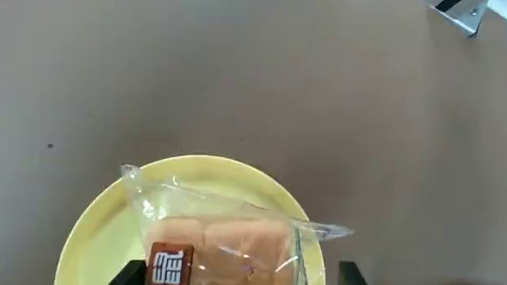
Question: how far the bread wrapper at (224, 232) from gripper fingers
Answer: Approx. 2.3 cm

